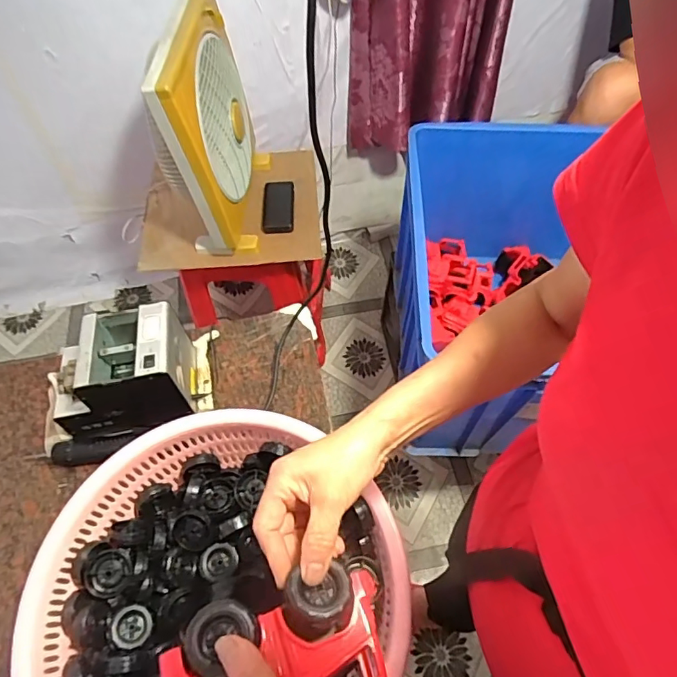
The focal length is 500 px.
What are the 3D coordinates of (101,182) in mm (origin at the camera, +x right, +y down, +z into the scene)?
(-720, -474, 1549)

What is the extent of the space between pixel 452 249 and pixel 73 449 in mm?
963

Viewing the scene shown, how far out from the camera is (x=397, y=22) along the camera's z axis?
3.916 ft

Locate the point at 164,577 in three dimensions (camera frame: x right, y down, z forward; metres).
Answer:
(-0.206, 0.284, 0.609)

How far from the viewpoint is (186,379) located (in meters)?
0.751

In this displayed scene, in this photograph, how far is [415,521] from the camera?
1.312 m

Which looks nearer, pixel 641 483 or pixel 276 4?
pixel 641 483

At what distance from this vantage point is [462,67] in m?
1.365

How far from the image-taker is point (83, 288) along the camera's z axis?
1.783m

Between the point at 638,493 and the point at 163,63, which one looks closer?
the point at 638,493

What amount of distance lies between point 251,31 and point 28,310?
118.9cm

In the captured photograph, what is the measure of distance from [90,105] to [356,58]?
2.435 ft

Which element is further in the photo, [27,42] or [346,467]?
[27,42]

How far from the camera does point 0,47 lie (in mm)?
1155

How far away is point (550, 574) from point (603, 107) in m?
1.097

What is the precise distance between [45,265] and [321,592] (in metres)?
1.679

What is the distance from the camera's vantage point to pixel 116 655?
1.758ft

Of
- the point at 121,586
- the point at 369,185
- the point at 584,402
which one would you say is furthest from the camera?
the point at 369,185

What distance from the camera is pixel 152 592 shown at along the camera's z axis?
60.2cm

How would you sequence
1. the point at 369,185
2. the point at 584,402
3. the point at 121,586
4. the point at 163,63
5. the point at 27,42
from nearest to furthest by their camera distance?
the point at 584,402, the point at 121,586, the point at 163,63, the point at 27,42, the point at 369,185

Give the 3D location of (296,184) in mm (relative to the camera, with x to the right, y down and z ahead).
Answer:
(-106, -398, 1304)

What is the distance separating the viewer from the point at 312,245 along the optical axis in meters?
1.213

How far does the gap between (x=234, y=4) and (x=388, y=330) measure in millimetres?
940
